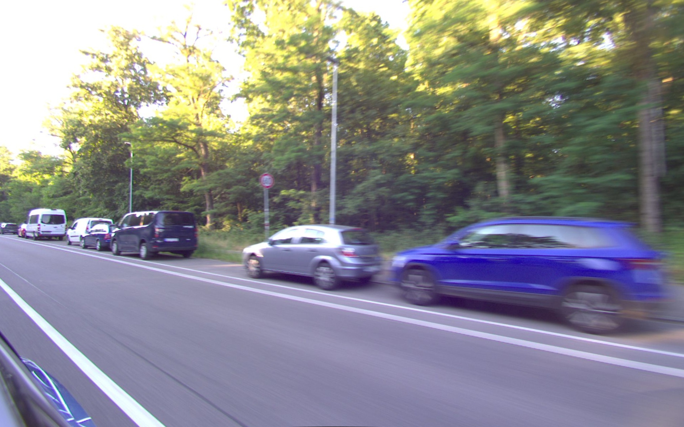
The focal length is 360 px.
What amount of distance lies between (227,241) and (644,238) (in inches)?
820

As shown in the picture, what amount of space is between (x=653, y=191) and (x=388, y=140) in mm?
9774

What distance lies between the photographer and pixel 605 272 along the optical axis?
4.76m

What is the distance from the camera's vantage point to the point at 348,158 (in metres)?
17.0

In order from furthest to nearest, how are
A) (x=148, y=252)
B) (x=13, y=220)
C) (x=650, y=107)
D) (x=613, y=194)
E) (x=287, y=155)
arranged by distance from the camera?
(x=13, y=220) > (x=287, y=155) > (x=148, y=252) > (x=613, y=194) > (x=650, y=107)

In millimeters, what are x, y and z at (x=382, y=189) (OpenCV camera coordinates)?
(2436, -1170, 18854)

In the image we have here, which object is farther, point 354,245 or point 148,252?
point 148,252

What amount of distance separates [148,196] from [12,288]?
81.9ft

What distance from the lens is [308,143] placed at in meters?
18.6

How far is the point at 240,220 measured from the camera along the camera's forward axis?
88.4 feet

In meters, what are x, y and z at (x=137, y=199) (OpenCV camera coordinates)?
(-18.90, -1.15, 33.71)

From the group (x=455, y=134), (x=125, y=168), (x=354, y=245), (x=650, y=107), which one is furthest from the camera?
(x=125, y=168)

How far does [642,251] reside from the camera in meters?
4.64

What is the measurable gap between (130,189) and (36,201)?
5358cm

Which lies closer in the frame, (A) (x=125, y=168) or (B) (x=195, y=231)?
(B) (x=195, y=231)

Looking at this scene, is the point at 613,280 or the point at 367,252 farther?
the point at 367,252

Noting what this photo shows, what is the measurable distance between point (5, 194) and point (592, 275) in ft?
355

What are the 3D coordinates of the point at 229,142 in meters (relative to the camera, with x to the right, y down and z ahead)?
(-9.94, -6.31, 33.15)

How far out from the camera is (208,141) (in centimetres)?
2714

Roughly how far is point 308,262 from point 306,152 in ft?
33.0

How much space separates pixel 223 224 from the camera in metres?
28.3

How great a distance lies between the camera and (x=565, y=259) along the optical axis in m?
5.07

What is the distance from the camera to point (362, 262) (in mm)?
7870
